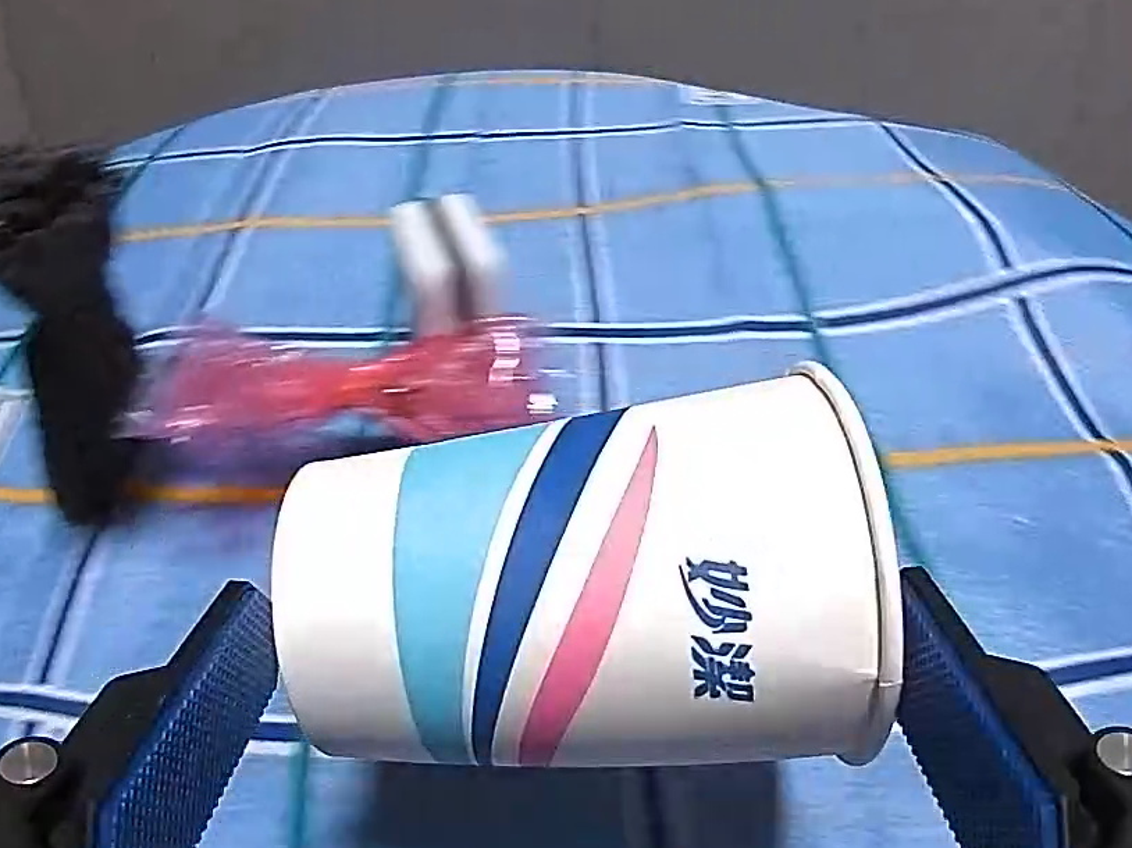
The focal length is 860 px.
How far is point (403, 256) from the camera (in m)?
0.259
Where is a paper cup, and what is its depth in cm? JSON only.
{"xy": [650, 583], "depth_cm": 10.9}
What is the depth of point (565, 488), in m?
0.118
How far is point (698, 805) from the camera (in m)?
0.164
